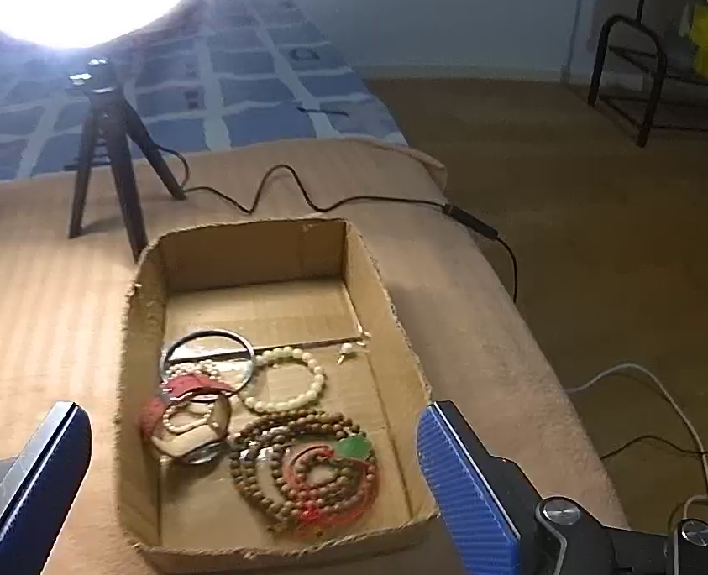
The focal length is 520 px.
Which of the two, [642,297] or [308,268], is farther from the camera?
[642,297]

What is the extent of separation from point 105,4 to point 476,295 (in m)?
0.403

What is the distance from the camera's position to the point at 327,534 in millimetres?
282

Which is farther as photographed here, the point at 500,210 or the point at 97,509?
the point at 500,210

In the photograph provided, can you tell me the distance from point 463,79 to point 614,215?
34.93 inches

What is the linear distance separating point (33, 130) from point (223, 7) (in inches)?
33.70

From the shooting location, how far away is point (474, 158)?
1350 mm

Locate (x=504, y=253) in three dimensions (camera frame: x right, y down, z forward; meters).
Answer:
(0.317, -0.067, 1.052)

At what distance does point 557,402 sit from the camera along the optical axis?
1.266ft

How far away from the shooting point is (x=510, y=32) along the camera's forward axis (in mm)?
1739

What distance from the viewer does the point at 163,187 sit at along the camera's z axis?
0.562m

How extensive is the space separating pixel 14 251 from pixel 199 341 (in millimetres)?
262

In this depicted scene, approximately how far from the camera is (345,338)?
0.400 m

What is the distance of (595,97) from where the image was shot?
1722mm

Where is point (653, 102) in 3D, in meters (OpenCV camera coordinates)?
(1.005, -0.571, 1.402)

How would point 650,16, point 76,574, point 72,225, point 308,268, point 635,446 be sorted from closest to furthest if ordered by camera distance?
point 76,574
point 308,268
point 72,225
point 635,446
point 650,16

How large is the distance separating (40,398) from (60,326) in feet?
0.261

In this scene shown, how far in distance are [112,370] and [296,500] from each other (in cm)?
18.1

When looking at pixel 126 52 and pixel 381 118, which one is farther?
pixel 126 52

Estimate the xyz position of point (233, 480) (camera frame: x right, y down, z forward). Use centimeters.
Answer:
(-7.3, 12.3, 30.4)

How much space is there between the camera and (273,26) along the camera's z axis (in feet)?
3.819

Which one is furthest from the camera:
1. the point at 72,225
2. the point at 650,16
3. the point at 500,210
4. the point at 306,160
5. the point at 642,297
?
the point at 650,16

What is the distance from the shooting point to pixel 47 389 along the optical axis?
343 millimetres
